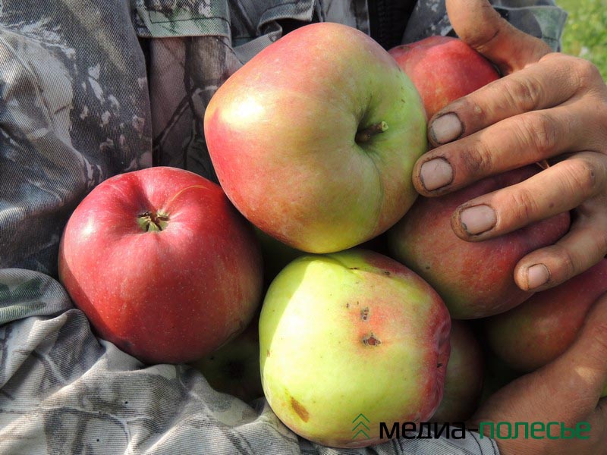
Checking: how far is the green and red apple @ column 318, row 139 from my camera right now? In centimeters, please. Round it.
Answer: 30
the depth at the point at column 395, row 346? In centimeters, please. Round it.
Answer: 30
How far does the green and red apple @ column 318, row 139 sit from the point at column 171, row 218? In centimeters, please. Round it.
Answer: 8
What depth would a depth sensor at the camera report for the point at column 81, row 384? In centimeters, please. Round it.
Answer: 29
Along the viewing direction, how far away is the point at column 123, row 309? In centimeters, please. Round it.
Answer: 31
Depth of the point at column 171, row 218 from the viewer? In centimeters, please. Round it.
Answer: 33
